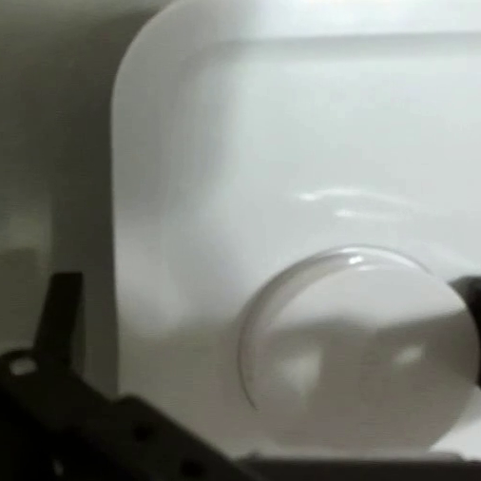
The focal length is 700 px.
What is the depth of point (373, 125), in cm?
14.3
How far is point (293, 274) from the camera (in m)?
0.149
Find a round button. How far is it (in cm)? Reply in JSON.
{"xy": [360, 348], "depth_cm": 14.8}
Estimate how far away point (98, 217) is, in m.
0.187
